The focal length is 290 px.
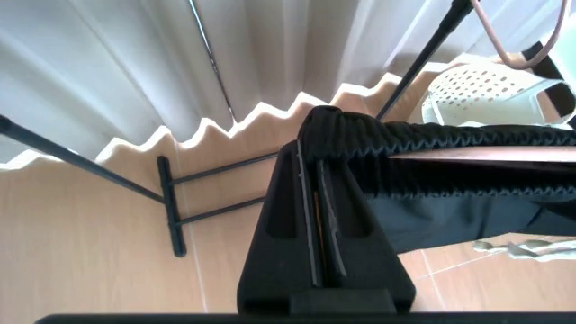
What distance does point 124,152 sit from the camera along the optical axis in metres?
1.208

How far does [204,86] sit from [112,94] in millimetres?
265

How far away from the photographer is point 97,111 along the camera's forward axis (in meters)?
0.902

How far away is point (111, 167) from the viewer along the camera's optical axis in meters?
1.187

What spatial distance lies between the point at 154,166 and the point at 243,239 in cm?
47.3

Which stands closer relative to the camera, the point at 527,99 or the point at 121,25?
the point at 121,25

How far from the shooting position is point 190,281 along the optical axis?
1.056 m

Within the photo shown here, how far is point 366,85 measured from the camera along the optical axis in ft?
4.005

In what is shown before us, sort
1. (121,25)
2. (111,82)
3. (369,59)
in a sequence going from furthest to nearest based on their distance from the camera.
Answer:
(369,59) > (111,82) > (121,25)

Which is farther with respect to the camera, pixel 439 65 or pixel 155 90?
pixel 439 65

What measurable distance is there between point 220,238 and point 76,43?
0.749 m

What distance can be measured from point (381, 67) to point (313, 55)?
0.312 metres

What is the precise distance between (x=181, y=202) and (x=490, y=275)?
3.930ft

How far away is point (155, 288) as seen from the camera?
105.0 centimetres

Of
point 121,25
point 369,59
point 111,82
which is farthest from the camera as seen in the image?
point 369,59

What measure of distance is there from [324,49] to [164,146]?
754 mm

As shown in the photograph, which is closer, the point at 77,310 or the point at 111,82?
the point at 111,82

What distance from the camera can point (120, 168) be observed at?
3.890 feet

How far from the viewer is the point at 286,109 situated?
1.208 metres

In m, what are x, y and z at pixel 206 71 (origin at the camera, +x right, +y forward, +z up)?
(-0.227, 0.841, 0.264)

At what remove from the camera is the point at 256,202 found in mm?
1147

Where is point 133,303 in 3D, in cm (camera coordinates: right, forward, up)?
(-54.0, 103.4, -50.2)

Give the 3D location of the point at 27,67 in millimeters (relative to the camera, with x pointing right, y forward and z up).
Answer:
(-631, 708, 234)
